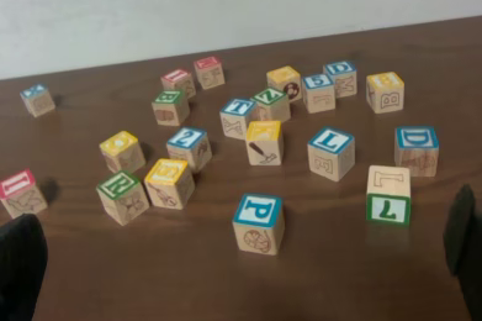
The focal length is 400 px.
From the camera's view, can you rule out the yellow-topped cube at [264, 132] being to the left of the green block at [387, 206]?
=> No.
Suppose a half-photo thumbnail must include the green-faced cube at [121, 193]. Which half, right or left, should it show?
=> Left.
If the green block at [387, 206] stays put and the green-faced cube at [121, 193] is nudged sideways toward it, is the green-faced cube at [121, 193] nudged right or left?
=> Right.
